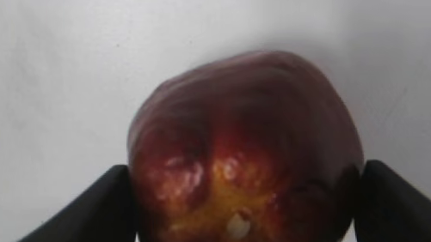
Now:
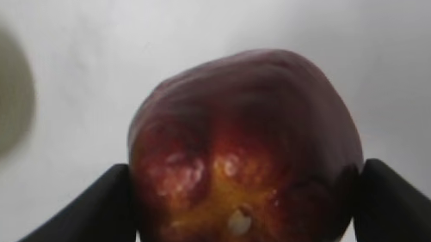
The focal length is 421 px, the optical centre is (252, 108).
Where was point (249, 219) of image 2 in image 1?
moved
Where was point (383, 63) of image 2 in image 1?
[424, 50]
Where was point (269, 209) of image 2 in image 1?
moved
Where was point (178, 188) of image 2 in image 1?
moved
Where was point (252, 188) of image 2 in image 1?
moved
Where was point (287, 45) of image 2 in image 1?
[291, 26]
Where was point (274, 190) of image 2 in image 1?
moved
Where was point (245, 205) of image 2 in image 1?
moved
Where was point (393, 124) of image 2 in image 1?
out of view
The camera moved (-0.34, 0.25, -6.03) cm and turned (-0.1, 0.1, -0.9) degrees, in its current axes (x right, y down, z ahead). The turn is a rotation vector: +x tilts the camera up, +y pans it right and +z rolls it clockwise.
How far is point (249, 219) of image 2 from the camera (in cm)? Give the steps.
In image 1: it moved, so can't triangulate
Depth ≈ 9.4 cm
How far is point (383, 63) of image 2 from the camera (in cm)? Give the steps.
In image 1: (424, 50)
Lens distortion: small
Corrected for the turn = (424, 50) rotated by (0.1, -0.1, 0.9) degrees = (424, 52)
Parallax in x = 424 - 383 = 41 px
Pixels from centre = 424 - 252 = 172 px
Depth = (focal length * move right - pixels from centre * move ahead) / parallax = (421 * (-0.34) - 172 * (-6.03)) / 41 = (-143.14 - (-1037.16)) / 41 = 894.02 / 41 = 21.8 cm
